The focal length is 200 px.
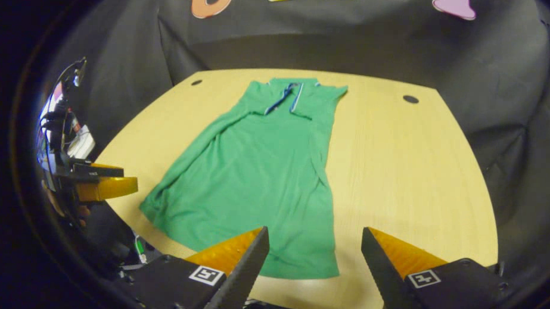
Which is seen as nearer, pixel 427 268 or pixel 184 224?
pixel 427 268

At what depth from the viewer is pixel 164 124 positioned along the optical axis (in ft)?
1.787

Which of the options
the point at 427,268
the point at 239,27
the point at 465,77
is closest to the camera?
the point at 427,268

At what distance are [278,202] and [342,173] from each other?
0.388 feet

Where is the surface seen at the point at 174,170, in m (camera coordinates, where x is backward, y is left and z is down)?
(-0.367, 0.212, 0.034)

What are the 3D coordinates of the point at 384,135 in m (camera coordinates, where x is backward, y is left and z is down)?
(-0.357, -0.222, -0.048)

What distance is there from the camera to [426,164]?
0.922 feet

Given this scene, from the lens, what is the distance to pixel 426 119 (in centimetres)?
38.5

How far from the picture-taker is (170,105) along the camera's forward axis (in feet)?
2.144

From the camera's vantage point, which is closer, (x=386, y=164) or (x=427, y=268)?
(x=427, y=268)

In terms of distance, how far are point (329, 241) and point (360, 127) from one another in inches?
11.07

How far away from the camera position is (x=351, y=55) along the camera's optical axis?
0.576 metres

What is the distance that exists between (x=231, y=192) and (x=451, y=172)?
410mm

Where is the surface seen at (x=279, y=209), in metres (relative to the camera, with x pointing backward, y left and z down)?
(-0.279, -0.005, 0.092)

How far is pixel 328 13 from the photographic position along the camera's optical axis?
0.485 meters

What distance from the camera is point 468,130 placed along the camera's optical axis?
514 millimetres

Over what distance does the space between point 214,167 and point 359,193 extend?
0.263m

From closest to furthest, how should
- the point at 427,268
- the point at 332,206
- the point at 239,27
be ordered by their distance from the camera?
the point at 427,268, the point at 332,206, the point at 239,27

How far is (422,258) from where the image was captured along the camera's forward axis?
7.3 cm

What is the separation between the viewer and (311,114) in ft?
1.454

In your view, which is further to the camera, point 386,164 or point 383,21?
point 383,21

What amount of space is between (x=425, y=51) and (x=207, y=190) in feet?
2.569

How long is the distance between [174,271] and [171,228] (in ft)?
0.838
